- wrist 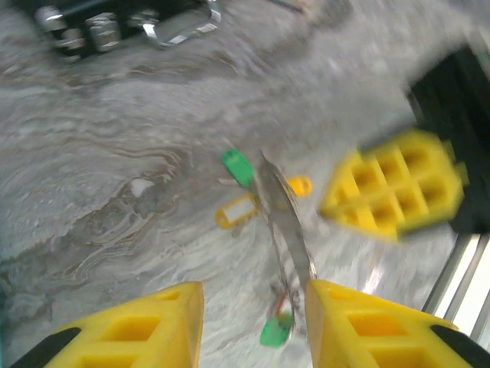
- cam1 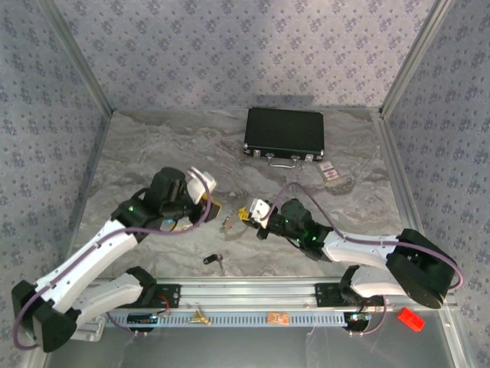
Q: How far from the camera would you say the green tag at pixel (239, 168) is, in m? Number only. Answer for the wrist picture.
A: 0.324
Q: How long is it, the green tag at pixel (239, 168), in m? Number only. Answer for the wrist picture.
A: 0.046
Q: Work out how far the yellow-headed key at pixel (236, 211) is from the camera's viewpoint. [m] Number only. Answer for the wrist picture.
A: 0.307
